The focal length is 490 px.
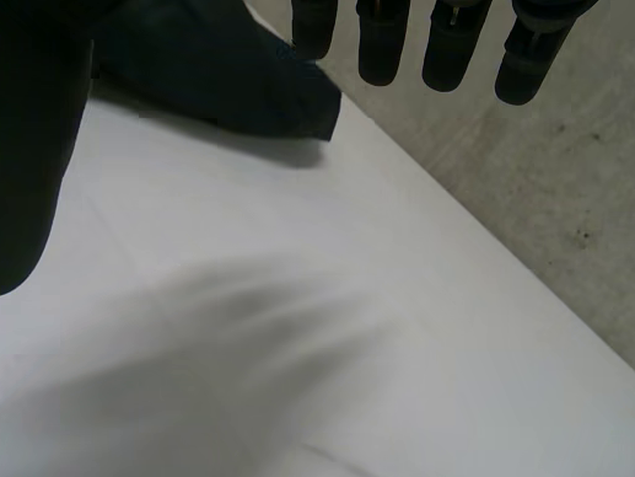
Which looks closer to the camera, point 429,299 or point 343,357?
point 343,357

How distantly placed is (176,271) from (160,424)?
0.287 feet

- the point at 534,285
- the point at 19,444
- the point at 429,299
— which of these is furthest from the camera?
the point at 534,285

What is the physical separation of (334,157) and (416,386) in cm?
28.4

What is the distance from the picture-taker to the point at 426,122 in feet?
2.338

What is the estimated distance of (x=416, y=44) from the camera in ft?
2.336

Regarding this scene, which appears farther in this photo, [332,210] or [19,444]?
[332,210]

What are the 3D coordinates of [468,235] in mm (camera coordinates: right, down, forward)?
(182, -3, 595)

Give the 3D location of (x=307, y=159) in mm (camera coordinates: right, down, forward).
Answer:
(-10, -75, 465)

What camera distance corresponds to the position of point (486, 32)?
0.655 m

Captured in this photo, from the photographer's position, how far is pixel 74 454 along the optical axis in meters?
0.152

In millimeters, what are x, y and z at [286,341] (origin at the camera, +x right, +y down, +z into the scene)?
(-16, 54, 253)

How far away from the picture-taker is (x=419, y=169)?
0.703 m

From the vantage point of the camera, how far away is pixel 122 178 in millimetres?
276

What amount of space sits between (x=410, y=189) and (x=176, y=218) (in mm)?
375

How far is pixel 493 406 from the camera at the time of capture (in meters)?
0.324

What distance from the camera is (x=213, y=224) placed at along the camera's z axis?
29.5 cm

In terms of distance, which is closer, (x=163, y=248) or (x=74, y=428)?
(x=74, y=428)

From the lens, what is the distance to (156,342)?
0.205 m

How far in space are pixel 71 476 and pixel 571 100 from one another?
0.648 m

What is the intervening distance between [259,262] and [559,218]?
47.5 centimetres

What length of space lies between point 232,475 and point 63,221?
140 millimetres

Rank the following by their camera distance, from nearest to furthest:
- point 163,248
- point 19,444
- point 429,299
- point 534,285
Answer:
point 19,444 < point 163,248 < point 429,299 < point 534,285
